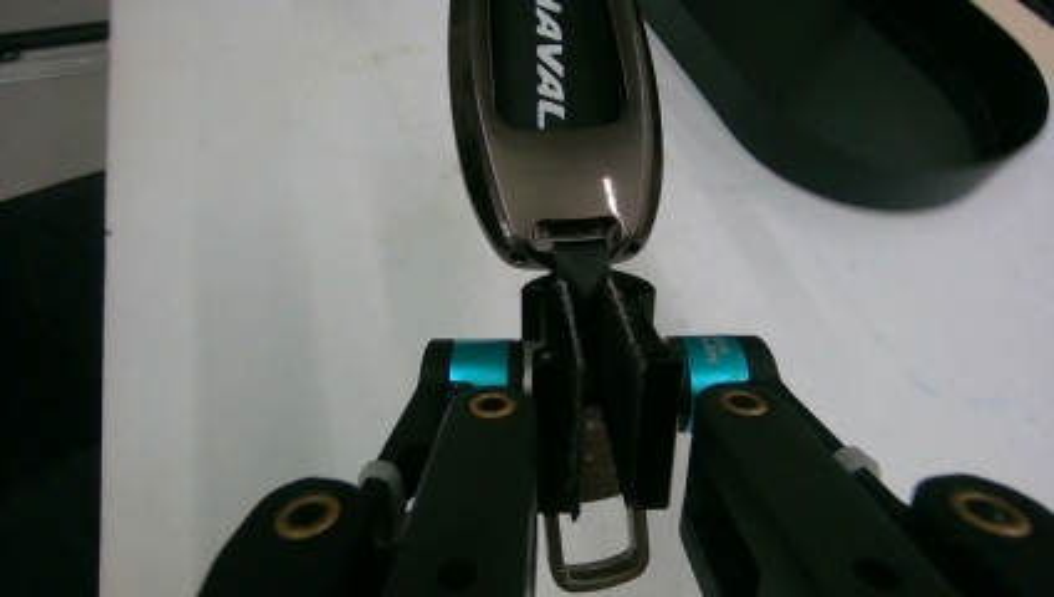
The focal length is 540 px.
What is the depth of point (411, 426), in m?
0.08
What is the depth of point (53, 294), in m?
0.39
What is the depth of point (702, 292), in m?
0.23
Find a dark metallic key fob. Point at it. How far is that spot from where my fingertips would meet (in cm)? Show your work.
Where the fingertips would meet: pixel (569, 329), depth ≈ 11.2 cm
Dark metallic key fob: pixel (555, 100), depth ≈ 9.4 cm
Forward = object depth − fingertip depth = 9.4 − 11.2 = -1.8 cm
Right of the fingertips ≈ -0.4 cm
Down from the fingertips ≈ -4.1 cm
Straight-line distance = √(forward² + right² + down²) = √((-1.8)² + (-0.4)² + (-4.1)²) = 4.5 cm
